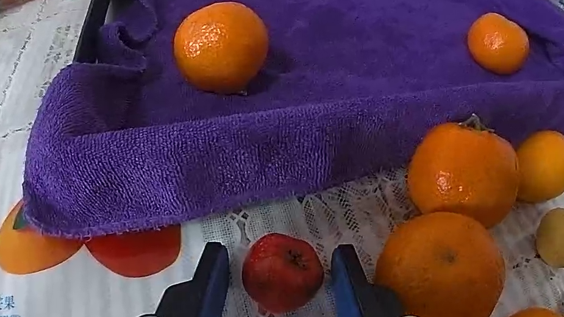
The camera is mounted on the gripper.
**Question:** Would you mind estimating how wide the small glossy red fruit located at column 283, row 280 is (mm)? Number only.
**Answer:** 25

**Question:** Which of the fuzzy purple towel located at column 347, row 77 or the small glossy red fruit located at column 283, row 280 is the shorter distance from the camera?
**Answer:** small glossy red fruit

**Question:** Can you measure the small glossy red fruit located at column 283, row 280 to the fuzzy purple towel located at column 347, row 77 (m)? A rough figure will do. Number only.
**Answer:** 0.12

